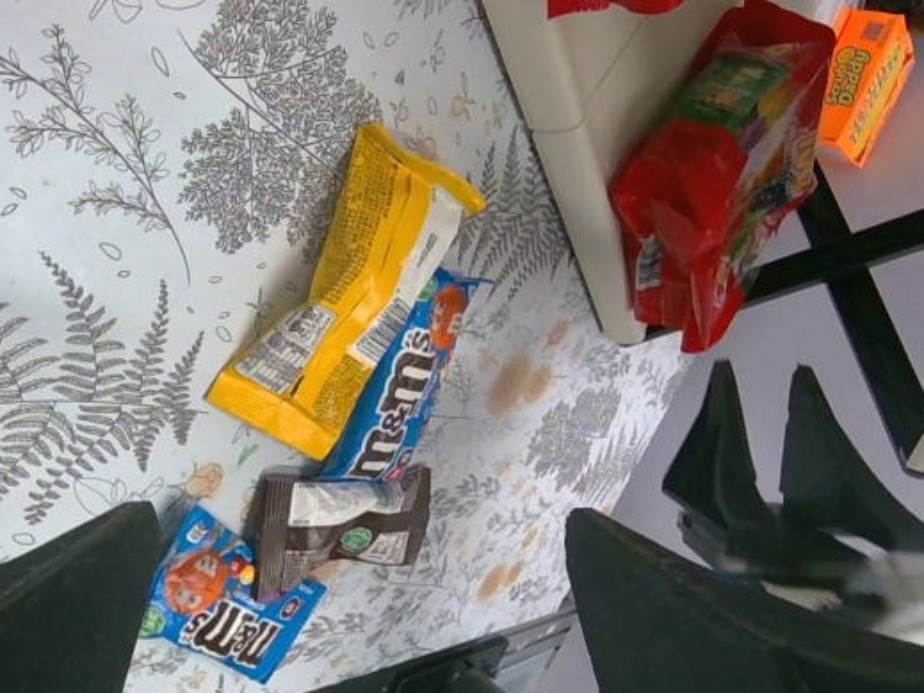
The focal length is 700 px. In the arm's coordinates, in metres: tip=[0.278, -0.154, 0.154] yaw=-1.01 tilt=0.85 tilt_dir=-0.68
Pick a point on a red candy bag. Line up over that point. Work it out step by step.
Red candy bag: pixel (725, 168)
Going straight down, the gripper lands at: (57, 320)
Gap right in the image: about 0.306 m
Gap up in the image: about 0.006 m
Image right, in the arm's axes = (cos(yaw), sin(yaw)) = (cos(-1.01), sin(-1.01)) = (0.532, -0.847)
Image up, in the arm's axes = (-sin(yaw), cos(yaw)) = (0.847, 0.532)
Move = gap right * image right + gap up * image up = 0.306 * (0.532, -0.847) + 0.006 * (0.847, 0.532) = (0.168, -0.256) m
Target = tip + move = (0.278, -0.154) + (0.168, -0.256) = (0.446, -0.410) m
Length of the move = sqrt(0.168^2 + (-0.256)^2) = 0.306 m
Lined up before the move (within 0.02 m)? 0.306 >= 0.02, so no
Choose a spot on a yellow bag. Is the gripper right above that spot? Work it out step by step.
Yellow bag: pixel (301, 375)
Going straight down, the gripper lands at: (57, 320)
Gap right in the image: about 0.085 m
Gap up in the image: about -0.050 m
Image right, in the arm's axes = (cos(yaw), sin(yaw)) = (cos(-1.01), sin(-1.01)) = (0.532, -0.847)
Image up, in the arm's axes = (-sin(yaw), cos(yaw)) = (0.847, 0.532)
Move = gap right * image right + gap up * image up = 0.085 * (0.532, -0.847) + (-0.050) * (0.847, 0.532) = (0.003, -0.099) m
Target = tip + move = (0.278, -0.154) + (0.003, -0.099) = (0.281, -0.253) m
Length of the move = sqrt(0.003^2 + (-0.099)^2) = 0.099 m
Lined up (within 0.02 m)? 0.099 >= 0.02, so no
